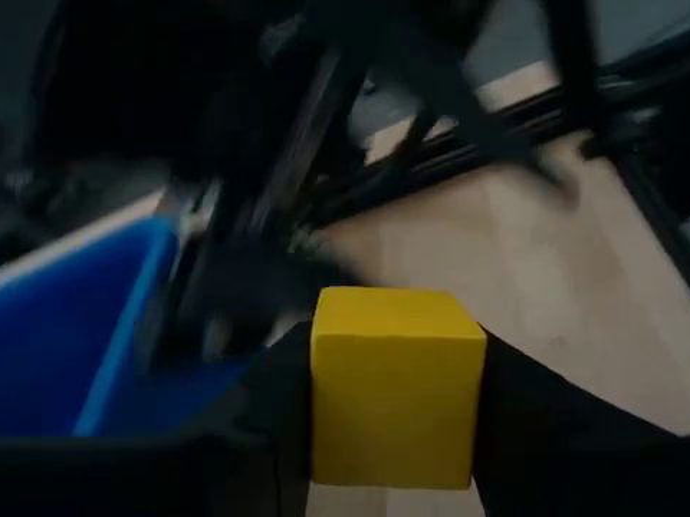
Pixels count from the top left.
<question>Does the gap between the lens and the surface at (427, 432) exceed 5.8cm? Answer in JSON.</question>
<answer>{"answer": true}</answer>
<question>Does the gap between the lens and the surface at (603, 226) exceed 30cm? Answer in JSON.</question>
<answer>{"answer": true}</answer>
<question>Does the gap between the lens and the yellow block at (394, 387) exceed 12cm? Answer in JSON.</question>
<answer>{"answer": false}</answer>
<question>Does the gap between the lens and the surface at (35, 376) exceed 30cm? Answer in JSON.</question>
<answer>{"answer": true}</answer>
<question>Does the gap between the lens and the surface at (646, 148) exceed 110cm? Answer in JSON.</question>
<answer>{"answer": false}</answer>
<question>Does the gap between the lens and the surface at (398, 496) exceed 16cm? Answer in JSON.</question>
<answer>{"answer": true}</answer>
